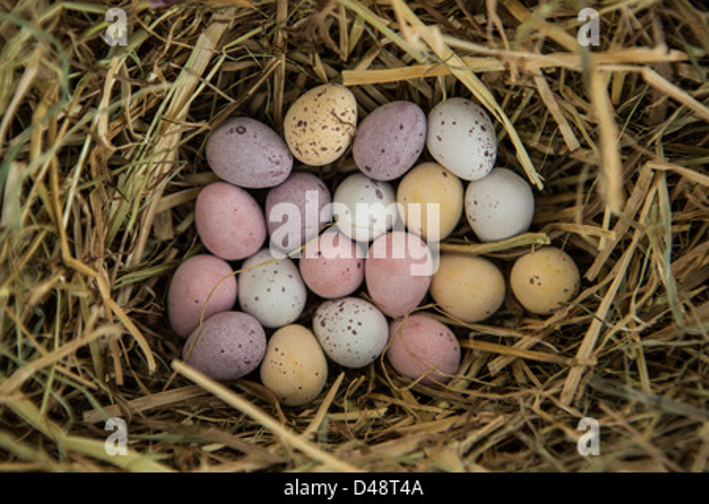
width check, the brown speckled egg at pixel (322, 125) vs 4.9 cm: is it wider
True or false? Answer: false
More than 4 cm wide: is that true of the pink speckled egg at pixel (397, 271)? True or false? Answer: false
width of the speckled egg at pixel (248, 153) in centimeters? Digits only. Answer: 2.1
What's the minimum gripper opening that fits around the white egg at pixel (462, 137) in centimeters? Digits only. Answer: 2.1
